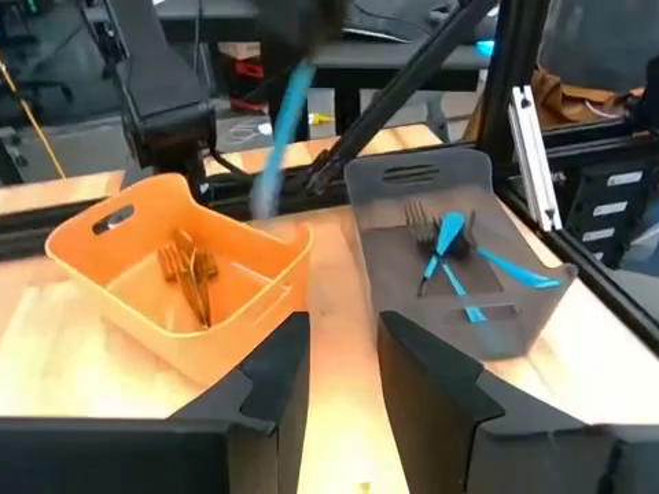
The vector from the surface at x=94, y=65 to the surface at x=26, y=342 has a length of 340.0cm.
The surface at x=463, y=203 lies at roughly 46.0cm from the camera.
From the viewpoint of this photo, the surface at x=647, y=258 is 91.6cm away.
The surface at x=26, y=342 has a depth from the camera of 36.9cm.
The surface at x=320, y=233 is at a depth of 47.6cm.
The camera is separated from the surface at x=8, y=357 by 35.6cm.
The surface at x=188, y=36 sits 73.6cm from the camera.
